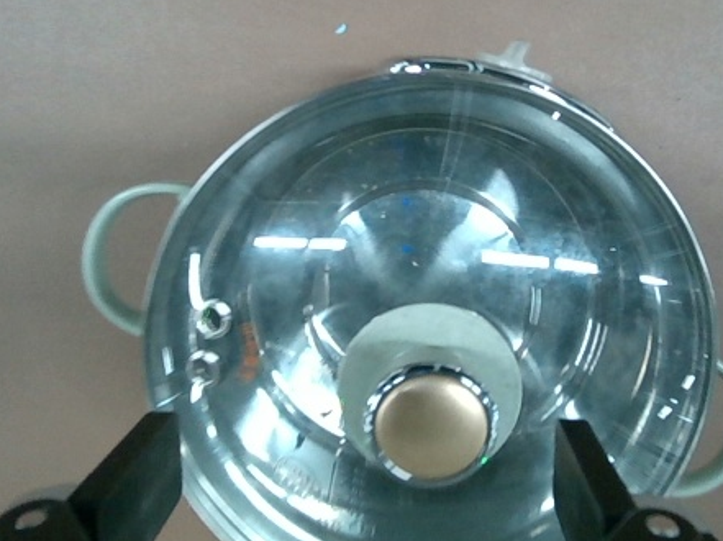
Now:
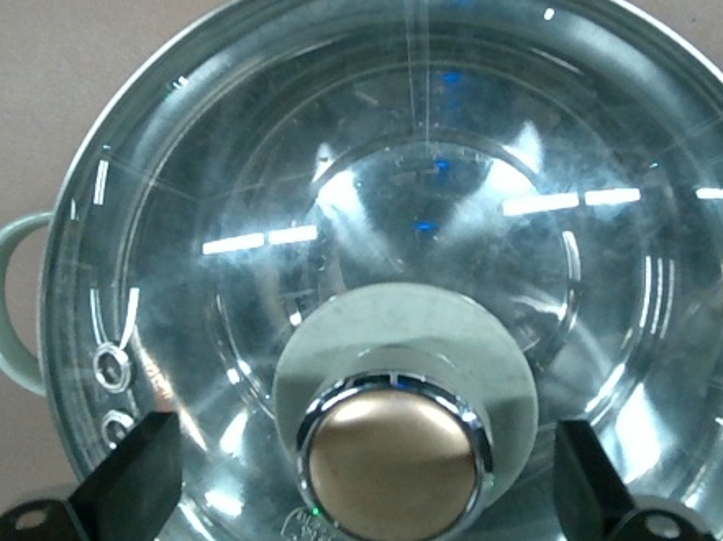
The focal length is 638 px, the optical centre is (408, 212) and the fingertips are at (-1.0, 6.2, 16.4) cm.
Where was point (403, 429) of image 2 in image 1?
[447, 403]
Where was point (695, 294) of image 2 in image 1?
[622, 349]
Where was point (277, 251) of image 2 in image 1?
[313, 254]
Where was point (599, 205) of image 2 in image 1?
[564, 271]
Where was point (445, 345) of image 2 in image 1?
[470, 354]
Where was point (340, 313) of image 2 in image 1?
[405, 318]
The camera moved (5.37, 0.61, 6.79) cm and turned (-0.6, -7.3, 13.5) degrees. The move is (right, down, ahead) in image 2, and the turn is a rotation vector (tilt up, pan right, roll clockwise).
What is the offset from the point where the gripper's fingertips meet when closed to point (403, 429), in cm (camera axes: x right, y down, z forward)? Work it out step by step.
Same point in image 1: (447, 403)
Lens distortion: small
Without the rotation = (447, 403) rotated by (0.6, 7.3, -13.5) degrees = (573, 375)
Disparity in x = 573 - 403 = 170 px
Pixels from centre = 573 - 408 = 165 px
Depth = (focal length * move right - pixels from centre * move ahead) / disparity = (638 * 5.37 - 165 * 6.79) / 170 = (3426.06 - 1120.35) / 170 = 2305.71 / 170 = 13.6 cm
Right of the camera = (x - centre x) * depth / focal length = (403 - 408) * 13.6 / 638 = -0.1 cm
Down from the camera = (y - centre y) * depth / focal length = (429 - 212) * 13.6 / 638 = 4.6 cm
Offset = (right, down, depth) - fingertips = (-0.1, 4.6, 13.6) - (-1.0, 6.2, 16.4) = (0.9, -1.6, -2.8) cm
Between the fingers? maybe
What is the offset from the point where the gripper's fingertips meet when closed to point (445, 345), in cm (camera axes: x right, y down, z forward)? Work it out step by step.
Same point in image 1: (470, 354)
Lens distortion: small
Without the rotation = (470, 354) rotated by (0.6, 7.3, -13.5) degrees = (584, 322)
Disparity in x = 584 - 445 = 139 px
Pixels from centre = 584 - 408 = 176 px
Depth = (focal length * move right - pixels from centre * move ahead) / disparity = (638 * 5.37 - 176 * 6.79) / 139 = (3426.06 - 1195.04) / 139 = 2231.02 / 139 = 16.1 cm
Right of the camera = (x - centre x) * depth / focal length = (445 - 408) * 16.1 / 638 = 0.9 cm
Down from the camera = (y - centre y) * depth / focal length = (345 - 212) * 16.1 / 638 = 3.4 cm
Offset = (right, down, depth) - fingertips = (0.9, 3.4, 16.1) - (-1.0, 6.2, 16.4) = (1.9, -2.8, -0.3) cm
Between the fingers? no
